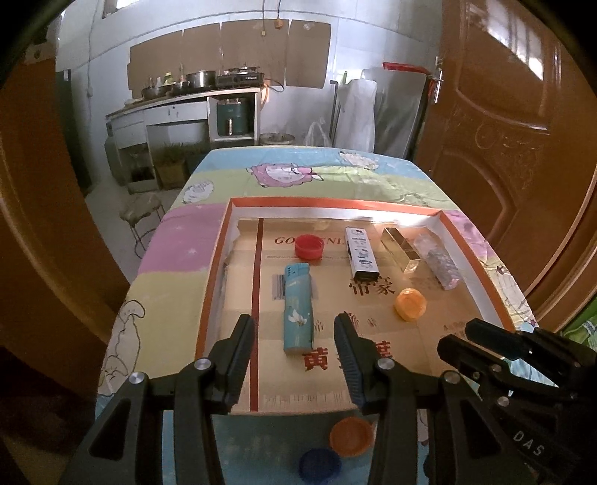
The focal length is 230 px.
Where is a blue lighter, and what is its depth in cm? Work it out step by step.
Position in the image: (297, 306)
Opposite edges: (284, 308), (312, 308)
Size in pixels = 312 - 284 = 28 px
Real size ≈ 2.2 cm
Distance = focal length · real size / size in pixels = 230 · 2.2 / 28 = 18.1 cm
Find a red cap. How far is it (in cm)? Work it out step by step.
Position in the image: (309, 246)
Opposite edges: (294, 247), (323, 247)
Size in pixels = 323 - 294 = 29 px
Real size ≈ 2.9 cm
Distance = focal length · real size / size in pixels = 230 · 2.9 / 29 = 23.0 cm
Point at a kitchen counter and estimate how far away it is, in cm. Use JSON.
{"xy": [187, 98], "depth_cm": 107.5}
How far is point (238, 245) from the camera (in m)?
0.24
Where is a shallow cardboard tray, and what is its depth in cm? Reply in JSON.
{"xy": [476, 261], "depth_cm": 21.9}
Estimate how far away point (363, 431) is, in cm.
12.0
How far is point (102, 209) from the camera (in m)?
1.39
